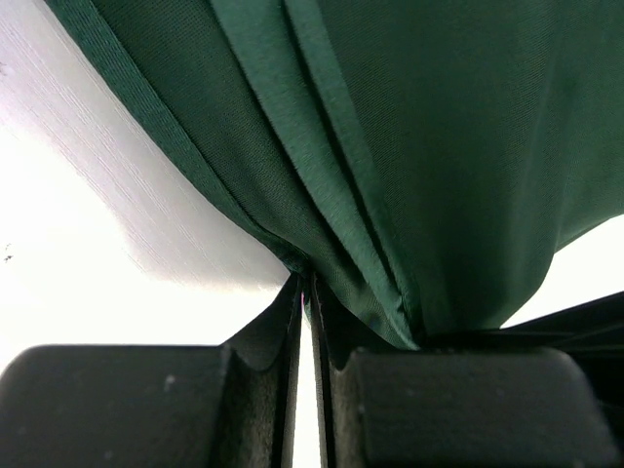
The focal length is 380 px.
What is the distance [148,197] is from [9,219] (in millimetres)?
36

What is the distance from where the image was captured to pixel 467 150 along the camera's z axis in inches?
5.39

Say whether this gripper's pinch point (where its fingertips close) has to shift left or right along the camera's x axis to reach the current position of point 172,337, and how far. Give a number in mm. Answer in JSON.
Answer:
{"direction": "left", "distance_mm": 50}

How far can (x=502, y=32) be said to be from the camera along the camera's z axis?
0.380 ft

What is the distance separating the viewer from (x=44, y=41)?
8.6 cm

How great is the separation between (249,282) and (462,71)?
103 mm

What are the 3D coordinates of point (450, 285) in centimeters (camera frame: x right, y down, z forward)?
(6.1, 2.2, 16.8)

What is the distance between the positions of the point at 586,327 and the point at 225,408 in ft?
0.393

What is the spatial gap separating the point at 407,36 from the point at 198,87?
0.202 ft

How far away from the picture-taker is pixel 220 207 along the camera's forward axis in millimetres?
119

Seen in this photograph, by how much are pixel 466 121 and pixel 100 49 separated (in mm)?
111

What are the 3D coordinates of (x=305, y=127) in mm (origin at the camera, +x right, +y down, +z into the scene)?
(-2, -33, 114)

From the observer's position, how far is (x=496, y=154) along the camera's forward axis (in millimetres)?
140

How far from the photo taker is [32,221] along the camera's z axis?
4.16 inches

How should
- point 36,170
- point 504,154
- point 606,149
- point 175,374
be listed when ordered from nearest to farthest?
point 175,374 < point 36,170 < point 504,154 < point 606,149

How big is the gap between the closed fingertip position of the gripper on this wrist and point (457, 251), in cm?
6.6

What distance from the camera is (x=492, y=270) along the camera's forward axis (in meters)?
0.168

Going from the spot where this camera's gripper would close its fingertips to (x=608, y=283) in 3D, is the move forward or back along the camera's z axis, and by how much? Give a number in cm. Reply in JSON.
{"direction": "forward", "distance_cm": 9.4}

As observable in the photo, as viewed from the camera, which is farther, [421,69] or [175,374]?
[421,69]

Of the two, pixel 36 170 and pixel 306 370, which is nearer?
pixel 36 170

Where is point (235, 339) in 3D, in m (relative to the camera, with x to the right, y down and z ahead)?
(-0.017, 0.023, 0.085)

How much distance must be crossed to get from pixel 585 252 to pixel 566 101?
0.363 feet

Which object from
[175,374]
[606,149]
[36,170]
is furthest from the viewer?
[606,149]

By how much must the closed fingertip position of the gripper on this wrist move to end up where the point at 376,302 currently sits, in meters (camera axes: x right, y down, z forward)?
(0.030, 0.009, 0.009)

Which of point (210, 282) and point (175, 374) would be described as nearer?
point (175, 374)

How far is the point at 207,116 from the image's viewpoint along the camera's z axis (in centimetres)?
10.6

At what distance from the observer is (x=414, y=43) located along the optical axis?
0.370 ft
